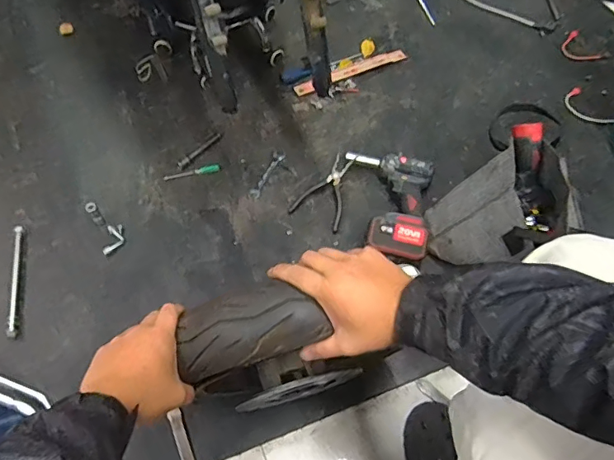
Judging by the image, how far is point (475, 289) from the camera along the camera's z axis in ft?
1.394

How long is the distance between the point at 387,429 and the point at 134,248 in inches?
23.27

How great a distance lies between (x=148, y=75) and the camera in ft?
3.955

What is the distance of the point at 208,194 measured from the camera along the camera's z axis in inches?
40.58

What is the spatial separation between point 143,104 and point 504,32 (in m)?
0.995

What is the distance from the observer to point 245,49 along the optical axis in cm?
122.8

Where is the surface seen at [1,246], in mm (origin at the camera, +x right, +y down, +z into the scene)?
(-606, 32, 947)

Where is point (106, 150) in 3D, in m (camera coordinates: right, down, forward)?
(-0.457, -0.182, 1.092)

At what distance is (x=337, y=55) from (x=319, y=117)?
24.0 cm

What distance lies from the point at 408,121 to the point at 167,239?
62.9 cm

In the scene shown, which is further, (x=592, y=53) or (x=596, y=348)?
(x=592, y=53)

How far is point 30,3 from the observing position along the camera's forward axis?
1.351 m

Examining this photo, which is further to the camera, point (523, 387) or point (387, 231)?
point (387, 231)

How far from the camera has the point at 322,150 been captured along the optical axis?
111.9cm

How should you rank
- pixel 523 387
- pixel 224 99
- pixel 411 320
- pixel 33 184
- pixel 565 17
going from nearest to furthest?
pixel 523 387 < pixel 411 320 < pixel 224 99 < pixel 33 184 < pixel 565 17

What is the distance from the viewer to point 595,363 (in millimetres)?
351

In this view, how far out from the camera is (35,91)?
3.822ft

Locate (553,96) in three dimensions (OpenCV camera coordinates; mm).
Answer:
(645, -351, 1251)

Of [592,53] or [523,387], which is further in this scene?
[592,53]

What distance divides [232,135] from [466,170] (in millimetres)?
548

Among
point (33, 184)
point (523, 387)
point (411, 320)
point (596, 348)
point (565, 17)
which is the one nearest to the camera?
point (596, 348)

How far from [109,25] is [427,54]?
0.858 meters

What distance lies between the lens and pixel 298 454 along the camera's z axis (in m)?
0.784
